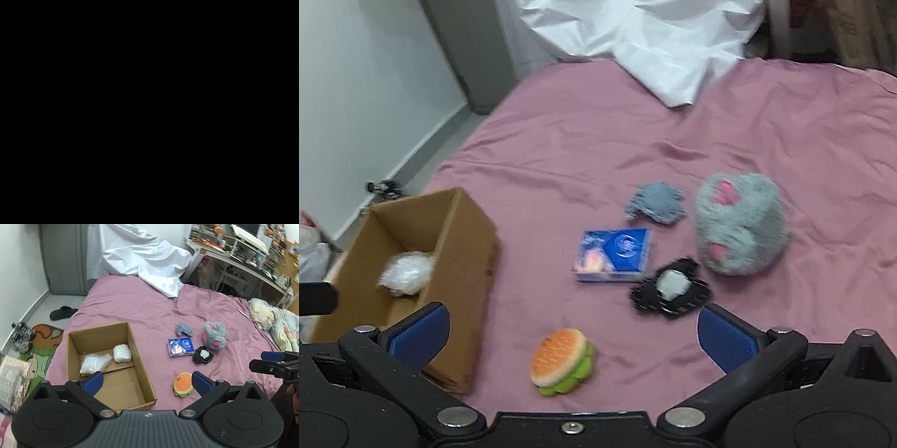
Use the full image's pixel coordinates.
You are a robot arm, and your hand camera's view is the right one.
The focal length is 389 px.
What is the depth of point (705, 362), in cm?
27.2
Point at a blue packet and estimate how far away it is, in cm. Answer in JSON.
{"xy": [613, 255], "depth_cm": 36.0}
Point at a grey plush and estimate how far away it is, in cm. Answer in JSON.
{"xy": [741, 231], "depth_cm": 28.3}
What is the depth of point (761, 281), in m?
0.302
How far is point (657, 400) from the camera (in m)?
0.267
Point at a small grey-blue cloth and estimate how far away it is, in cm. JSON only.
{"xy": [656, 203], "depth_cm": 39.0}
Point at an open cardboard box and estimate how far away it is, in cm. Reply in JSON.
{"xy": [469, 244], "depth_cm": 38.3}
